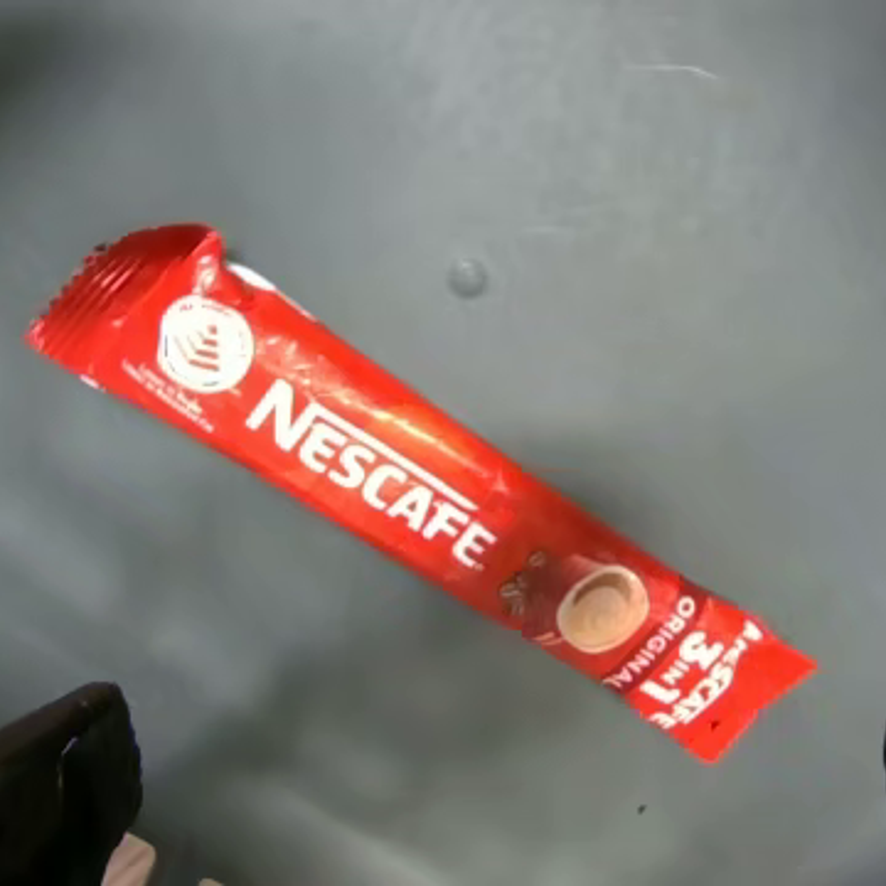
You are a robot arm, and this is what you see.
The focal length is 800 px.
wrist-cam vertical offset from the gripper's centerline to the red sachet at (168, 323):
3.4 centimeters up.
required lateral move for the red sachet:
Left.
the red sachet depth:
12.5 centimeters.
